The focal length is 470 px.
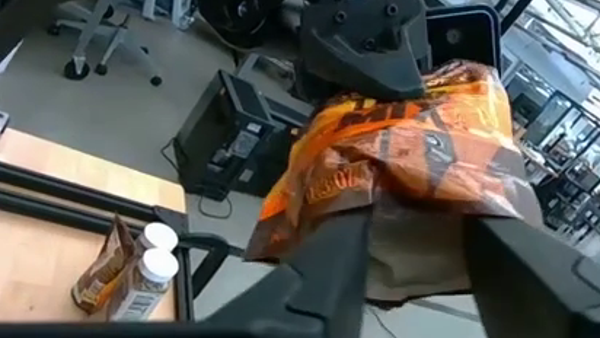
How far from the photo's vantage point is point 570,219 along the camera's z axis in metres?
4.571

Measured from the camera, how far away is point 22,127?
203.9 centimetres

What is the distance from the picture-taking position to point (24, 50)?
2.479 metres

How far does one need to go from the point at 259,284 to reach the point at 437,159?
5.7cm

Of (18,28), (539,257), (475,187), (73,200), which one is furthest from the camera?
(73,200)

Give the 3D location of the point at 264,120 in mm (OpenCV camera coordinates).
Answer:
(-166, -240, 2330)

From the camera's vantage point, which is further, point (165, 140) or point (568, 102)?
point (568, 102)

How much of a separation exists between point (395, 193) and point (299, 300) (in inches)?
1.89

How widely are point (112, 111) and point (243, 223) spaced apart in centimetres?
86.9

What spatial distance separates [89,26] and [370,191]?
2.850 metres

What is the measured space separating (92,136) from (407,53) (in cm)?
227.6

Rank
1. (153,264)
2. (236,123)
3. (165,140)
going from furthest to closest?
1. (165,140)
2. (236,123)
3. (153,264)

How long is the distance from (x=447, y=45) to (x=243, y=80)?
2.395 m

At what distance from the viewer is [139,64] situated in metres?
3.068

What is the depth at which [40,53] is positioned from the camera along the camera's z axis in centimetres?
253.9

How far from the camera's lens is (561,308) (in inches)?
2.29

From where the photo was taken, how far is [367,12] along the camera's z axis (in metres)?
0.216

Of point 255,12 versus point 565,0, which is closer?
point 255,12

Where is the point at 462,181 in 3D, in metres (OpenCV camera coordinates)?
(0.036, 0.003, 0.101)

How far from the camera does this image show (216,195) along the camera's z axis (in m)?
2.509

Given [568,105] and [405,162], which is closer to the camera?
[405,162]

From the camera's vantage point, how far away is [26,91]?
224.3 centimetres

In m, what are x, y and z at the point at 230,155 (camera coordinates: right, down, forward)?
(-0.328, -0.071, 2.373)
